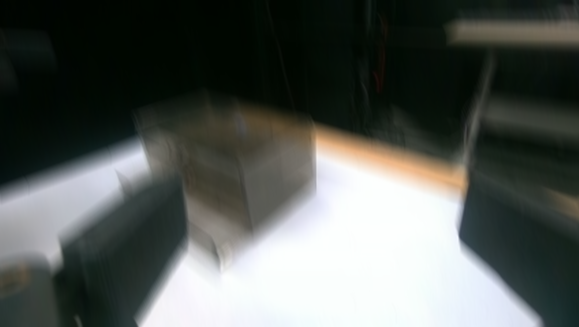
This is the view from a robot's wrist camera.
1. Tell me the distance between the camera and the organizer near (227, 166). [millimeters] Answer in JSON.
{"value_mm": 320}
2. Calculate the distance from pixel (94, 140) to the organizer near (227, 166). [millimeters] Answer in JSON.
{"value_mm": 735}
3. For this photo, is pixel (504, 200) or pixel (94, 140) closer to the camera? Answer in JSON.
{"value": "pixel (504, 200)"}
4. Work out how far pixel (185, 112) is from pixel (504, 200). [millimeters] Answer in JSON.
{"value_mm": 461}
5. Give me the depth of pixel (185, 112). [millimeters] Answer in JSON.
{"value_mm": 471}
